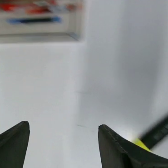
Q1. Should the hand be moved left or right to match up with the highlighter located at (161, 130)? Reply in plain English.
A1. Relative to my fingers, the highlighter located at (161, 130) is on my right.

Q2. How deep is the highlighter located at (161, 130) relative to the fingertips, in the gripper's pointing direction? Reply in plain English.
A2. Along where the gripper points, the separation between its tips and the highlighter located at (161, 130) is 7.3 centimeters.

